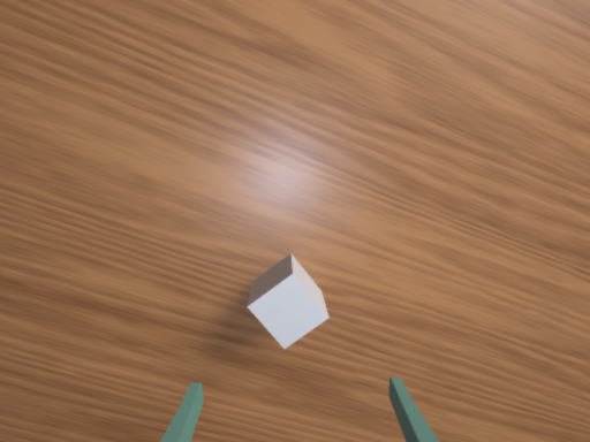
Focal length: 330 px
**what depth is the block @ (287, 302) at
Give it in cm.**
18.9 centimetres.

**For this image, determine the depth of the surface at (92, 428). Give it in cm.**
24.5 centimetres.

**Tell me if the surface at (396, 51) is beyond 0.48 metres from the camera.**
No.

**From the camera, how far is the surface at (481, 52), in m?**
0.198 metres.

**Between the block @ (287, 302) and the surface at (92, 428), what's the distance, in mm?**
192 millimetres.

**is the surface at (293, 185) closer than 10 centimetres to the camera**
No.

